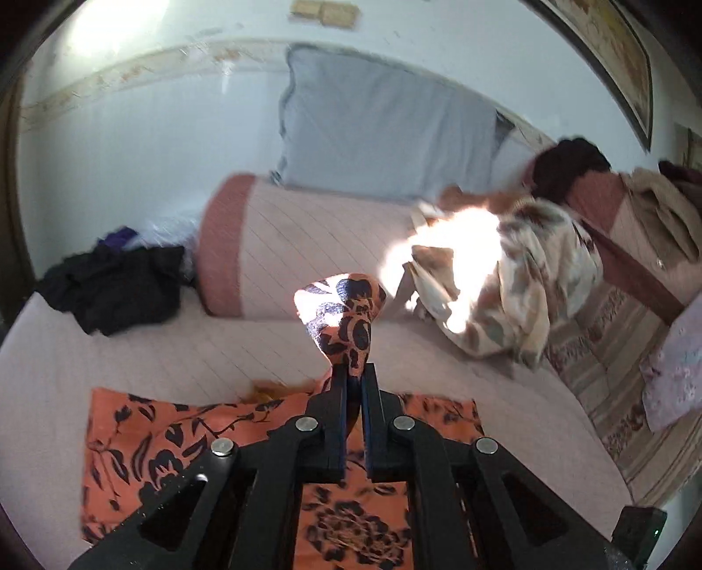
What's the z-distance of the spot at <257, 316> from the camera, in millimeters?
510 millimeters
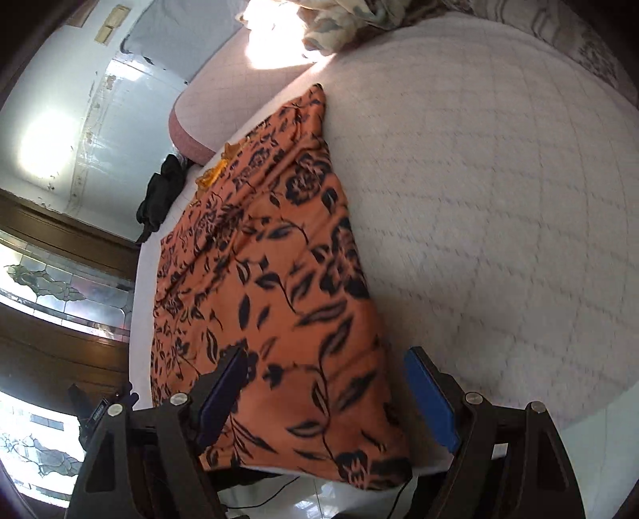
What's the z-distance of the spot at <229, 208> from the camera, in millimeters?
296 millimeters
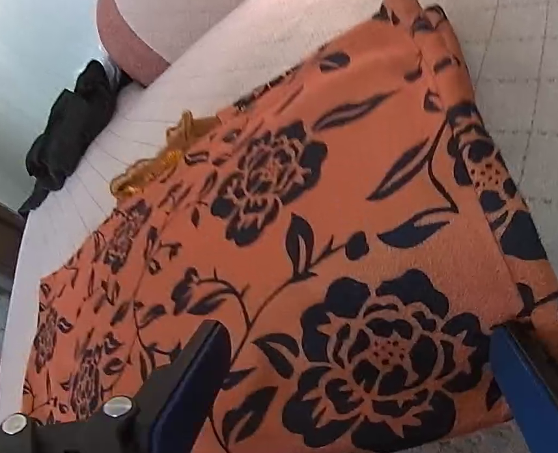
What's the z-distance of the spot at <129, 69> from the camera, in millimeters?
708 millimeters
